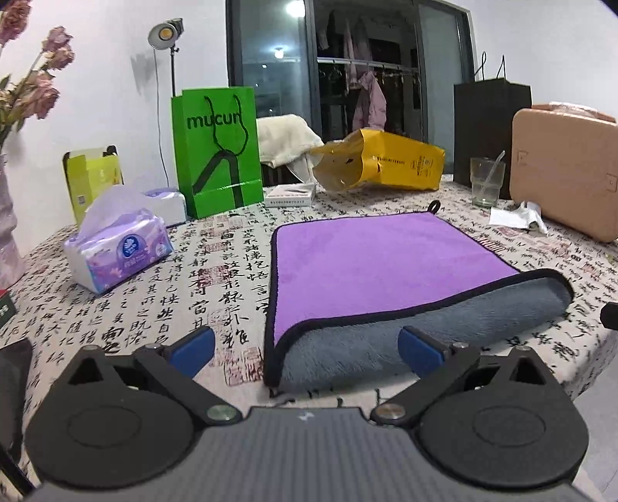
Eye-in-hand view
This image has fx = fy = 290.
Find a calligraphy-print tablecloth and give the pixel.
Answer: (185,294)
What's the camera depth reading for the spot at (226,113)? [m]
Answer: 0.536
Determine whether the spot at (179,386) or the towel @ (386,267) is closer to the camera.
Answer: spot at (179,386)
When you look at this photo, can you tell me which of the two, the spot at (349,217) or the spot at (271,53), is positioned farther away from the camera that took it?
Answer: spot at (271,53)
